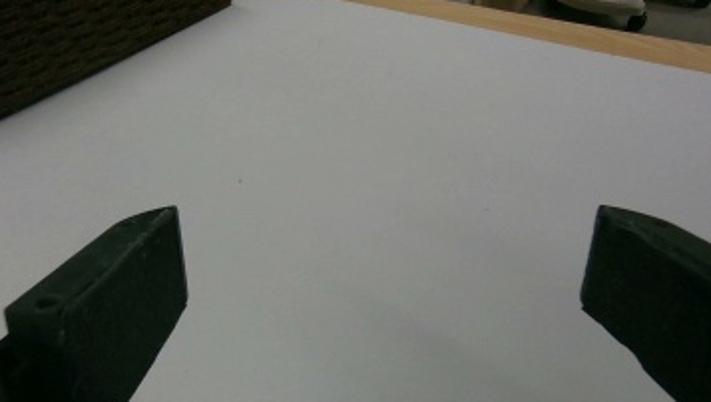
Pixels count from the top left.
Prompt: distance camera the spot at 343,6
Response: ~49.2 cm.

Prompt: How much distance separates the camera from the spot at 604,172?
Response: ~27.1 cm.

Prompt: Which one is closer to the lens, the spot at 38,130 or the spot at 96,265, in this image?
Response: The spot at 96,265.

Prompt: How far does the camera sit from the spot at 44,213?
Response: ~28.6 cm.

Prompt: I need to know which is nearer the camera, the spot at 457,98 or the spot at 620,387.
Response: The spot at 620,387.

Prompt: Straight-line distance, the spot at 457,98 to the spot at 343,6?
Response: ~22.7 cm.

